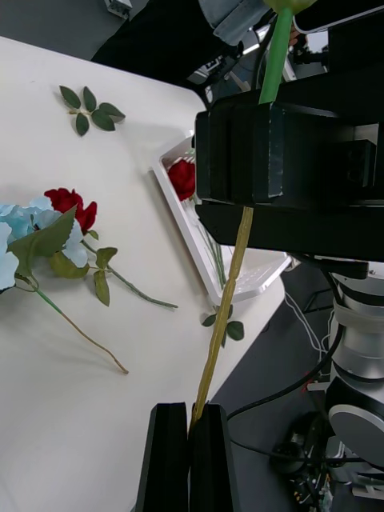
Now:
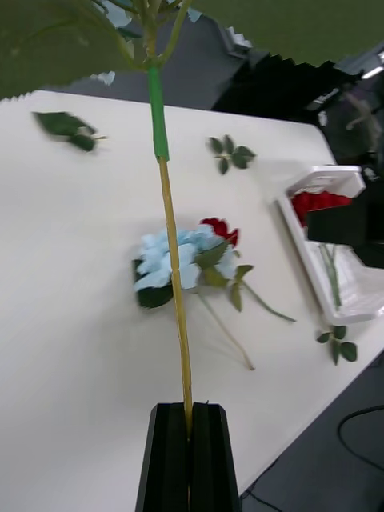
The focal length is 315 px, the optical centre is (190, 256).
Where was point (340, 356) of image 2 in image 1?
[227, 336]
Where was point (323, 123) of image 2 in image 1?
[210, 100]
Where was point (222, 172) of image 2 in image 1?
[80, 132]
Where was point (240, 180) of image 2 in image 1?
[105, 144]
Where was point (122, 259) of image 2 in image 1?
out of view
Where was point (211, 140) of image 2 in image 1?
[63, 90]
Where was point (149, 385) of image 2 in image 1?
out of view
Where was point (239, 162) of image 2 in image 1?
[103, 123]
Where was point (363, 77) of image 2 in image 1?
[243, 52]
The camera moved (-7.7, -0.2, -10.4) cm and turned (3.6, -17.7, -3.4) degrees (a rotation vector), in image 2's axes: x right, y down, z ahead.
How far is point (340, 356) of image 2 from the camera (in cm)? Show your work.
Same point in image 1: (227, 336)
Lens distortion: small
Corrected for the turn = (227, 336) rotated by (-3.6, 17.7, 3.4) degrees = (328, 371)
Parallax in y = 371 - 356 = 15 px
Pixels from centre = 371 - 256 = 115 px
Depth = (focal length · move down - pixels from centre · move ahead) / parallax = (315 · (-0.2) - 115 · (-10.4)) / 15 = (-63 - (-1196)) / 15 = 1133 / 15 = 75.5 cm
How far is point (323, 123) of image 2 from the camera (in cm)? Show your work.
Same point in image 1: (210, 100)
Lens distortion: small
Corrected for the turn = (210, 100) rotated by (-3.6, 17.7, 3.4) degrees = (320, 118)
Parallax in y = 118 - 123 = -5 px, too small to triangulate
Estimated depth ≈ 294.7 cm
